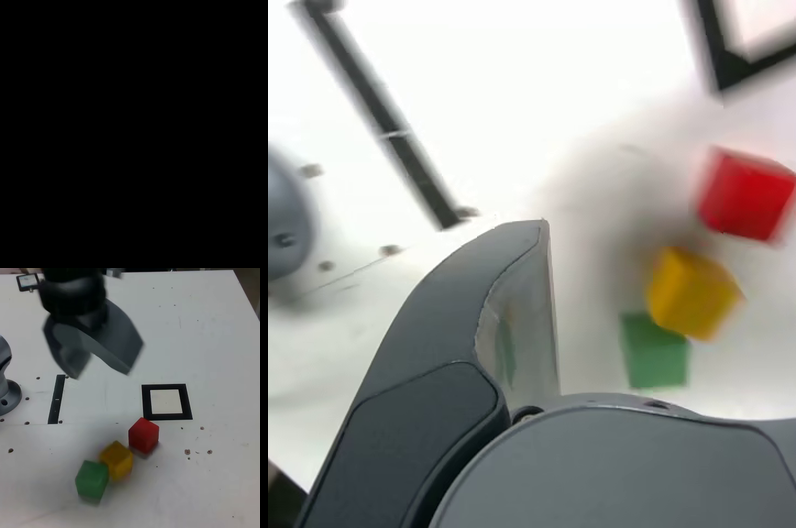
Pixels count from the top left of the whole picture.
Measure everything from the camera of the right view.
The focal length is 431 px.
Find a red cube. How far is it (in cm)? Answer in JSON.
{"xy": [747, 194], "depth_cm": 23.3}
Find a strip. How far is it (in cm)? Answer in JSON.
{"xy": [383, 115], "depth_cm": 25.6}
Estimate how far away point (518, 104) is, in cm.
25.1
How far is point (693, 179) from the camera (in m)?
0.27
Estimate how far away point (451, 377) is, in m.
0.07
